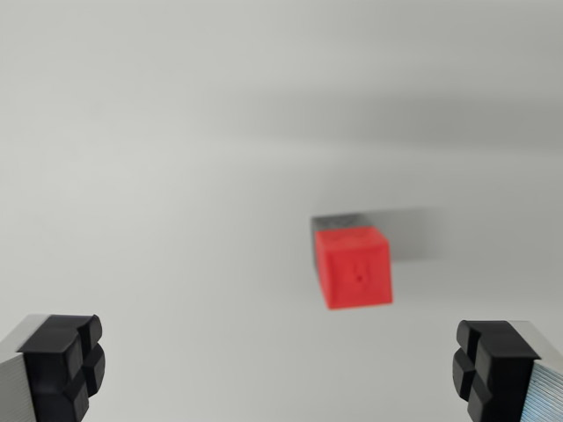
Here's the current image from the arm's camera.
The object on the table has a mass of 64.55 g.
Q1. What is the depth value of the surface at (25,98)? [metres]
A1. Depth: 0.425 m.

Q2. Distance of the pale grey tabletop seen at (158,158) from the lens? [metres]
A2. It's about 0.440 m away.

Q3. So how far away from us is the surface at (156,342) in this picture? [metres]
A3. Roughly 0.476 m.

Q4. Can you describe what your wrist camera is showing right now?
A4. I'm looking at a plain, pale grey surface with a small object on it, red on top with darker grey sides. Soft shadows fall across the surface, and the black fingers of my gripper show in the two bottom corners.

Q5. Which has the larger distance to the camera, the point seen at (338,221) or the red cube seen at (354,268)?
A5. I think the point seen at (338,221).

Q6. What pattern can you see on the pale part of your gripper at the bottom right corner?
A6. Fine parallel lines

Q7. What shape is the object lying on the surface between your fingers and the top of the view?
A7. It is shaped like a cube.

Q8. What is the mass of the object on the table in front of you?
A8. 64.55 g

